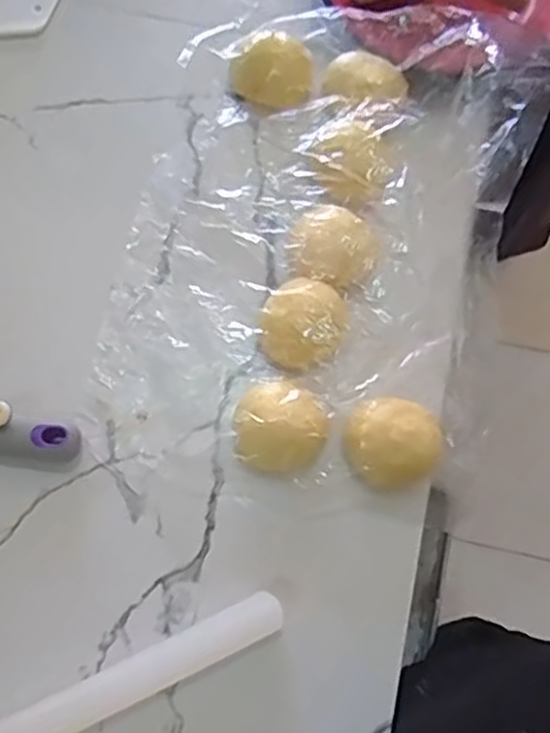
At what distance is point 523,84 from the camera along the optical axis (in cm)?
49.9

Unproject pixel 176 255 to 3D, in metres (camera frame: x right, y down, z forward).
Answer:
(-0.075, -0.083, 0.544)

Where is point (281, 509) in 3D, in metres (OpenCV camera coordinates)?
(0.005, 0.098, 0.484)

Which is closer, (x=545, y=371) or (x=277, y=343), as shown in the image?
(x=277, y=343)

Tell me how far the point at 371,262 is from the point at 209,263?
11.8cm

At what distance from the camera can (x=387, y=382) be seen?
1.598 feet

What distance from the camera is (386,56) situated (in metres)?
0.585

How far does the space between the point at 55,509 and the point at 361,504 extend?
20.9cm

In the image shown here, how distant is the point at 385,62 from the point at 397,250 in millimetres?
169

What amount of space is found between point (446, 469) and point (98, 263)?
97.6 cm

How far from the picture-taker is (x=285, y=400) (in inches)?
18.50

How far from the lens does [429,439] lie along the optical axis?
1.548ft

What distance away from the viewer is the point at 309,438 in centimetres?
46.4

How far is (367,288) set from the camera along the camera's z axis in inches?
19.87

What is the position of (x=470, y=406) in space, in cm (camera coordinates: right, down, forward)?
(38.0, 8.1, 143.3)

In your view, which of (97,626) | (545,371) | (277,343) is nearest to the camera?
(97,626)

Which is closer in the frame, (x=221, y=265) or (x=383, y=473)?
(x=383, y=473)

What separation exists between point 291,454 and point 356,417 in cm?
4.9

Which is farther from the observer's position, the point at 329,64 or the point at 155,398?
the point at 329,64

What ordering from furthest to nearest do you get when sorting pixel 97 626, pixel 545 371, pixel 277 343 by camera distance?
pixel 545 371 → pixel 277 343 → pixel 97 626

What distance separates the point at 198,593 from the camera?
45.8 centimetres

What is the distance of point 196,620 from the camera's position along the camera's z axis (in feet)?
1.476

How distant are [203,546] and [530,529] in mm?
1030
